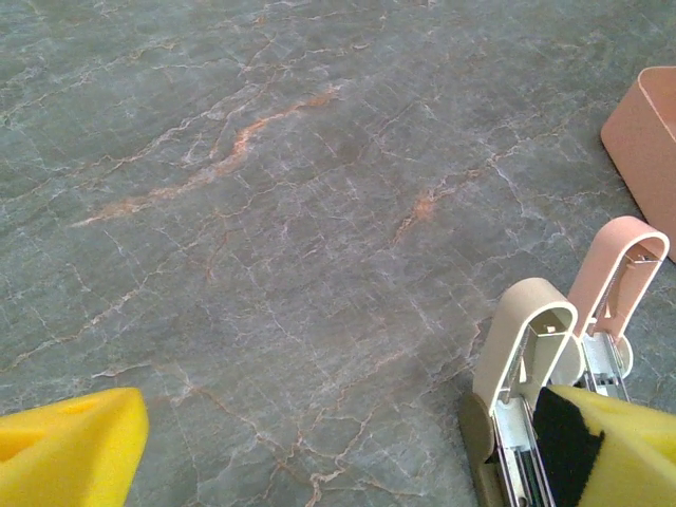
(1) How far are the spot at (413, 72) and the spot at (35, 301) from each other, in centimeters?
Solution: 26.8 cm
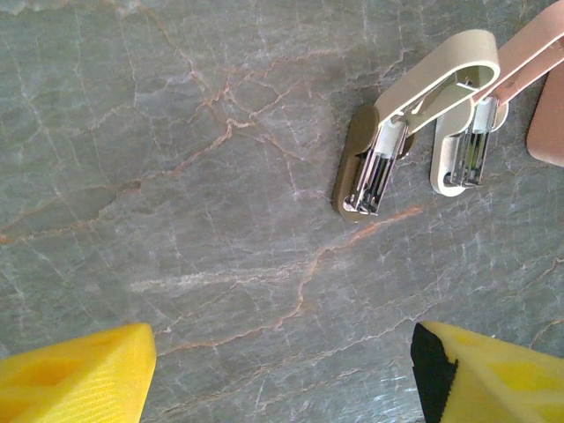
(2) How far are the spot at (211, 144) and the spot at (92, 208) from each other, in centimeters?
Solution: 6.7 cm
